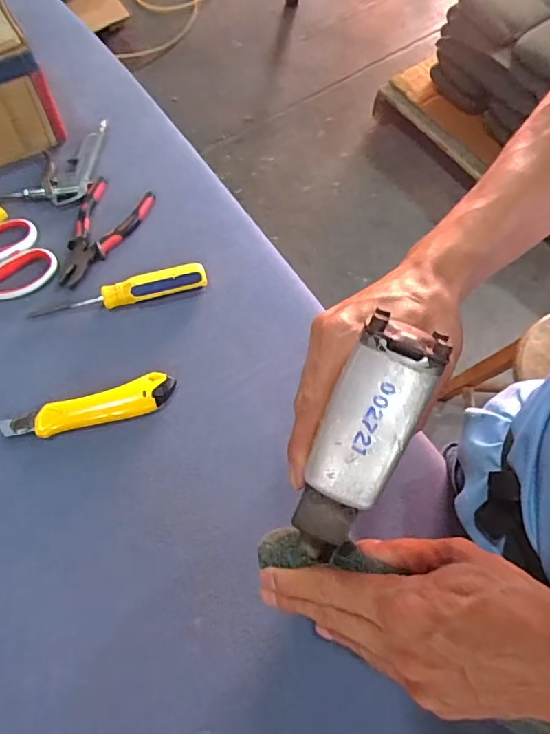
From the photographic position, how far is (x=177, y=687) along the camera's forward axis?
1.397ft

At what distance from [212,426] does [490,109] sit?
1.404 meters

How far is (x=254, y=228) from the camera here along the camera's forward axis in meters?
0.627

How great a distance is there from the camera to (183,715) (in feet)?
1.377

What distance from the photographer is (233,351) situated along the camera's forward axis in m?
0.551

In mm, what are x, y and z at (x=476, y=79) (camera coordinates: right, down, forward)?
(554, -792, 1418)

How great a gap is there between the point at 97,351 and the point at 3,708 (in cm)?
32.2

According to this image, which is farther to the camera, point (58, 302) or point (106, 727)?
point (58, 302)

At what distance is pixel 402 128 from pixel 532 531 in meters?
1.538

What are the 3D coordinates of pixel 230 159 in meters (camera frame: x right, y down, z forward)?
(-0.147, -0.687, 1.703)

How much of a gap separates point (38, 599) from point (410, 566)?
13.57 inches

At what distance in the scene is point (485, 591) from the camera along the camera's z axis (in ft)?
0.800

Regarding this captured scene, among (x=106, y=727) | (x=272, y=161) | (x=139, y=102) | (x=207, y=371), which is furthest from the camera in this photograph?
(x=272, y=161)

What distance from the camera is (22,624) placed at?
1.470 feet

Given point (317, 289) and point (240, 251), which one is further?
point (317, 289)

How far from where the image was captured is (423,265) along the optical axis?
0.301 metres

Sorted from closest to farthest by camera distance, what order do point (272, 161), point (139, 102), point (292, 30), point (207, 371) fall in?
point (207, 371) < point (139, 102) < point (272, 161) < point (292, 30)

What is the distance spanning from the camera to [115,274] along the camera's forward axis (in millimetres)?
573

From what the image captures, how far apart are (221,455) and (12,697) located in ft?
0.863

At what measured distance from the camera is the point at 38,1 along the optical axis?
77.9cm

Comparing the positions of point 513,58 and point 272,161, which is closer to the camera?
point 513,58

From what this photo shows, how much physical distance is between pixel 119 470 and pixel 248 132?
154.1 cm

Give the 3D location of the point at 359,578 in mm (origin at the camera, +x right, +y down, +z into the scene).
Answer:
(45, 112, 273)
